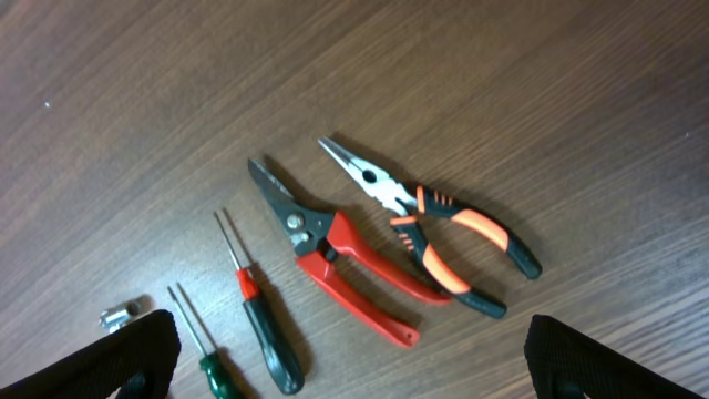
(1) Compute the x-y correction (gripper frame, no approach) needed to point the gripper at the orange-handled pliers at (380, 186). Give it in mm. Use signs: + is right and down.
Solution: 19, 22
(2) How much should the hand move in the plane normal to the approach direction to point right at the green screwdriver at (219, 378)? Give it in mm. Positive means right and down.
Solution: -103, 172
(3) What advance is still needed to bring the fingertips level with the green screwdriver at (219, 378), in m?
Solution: 0.12
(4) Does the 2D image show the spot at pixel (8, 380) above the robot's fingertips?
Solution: no
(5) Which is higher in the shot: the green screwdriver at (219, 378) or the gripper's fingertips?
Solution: the gripper's fingertips
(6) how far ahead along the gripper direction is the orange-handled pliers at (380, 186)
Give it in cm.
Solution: 15
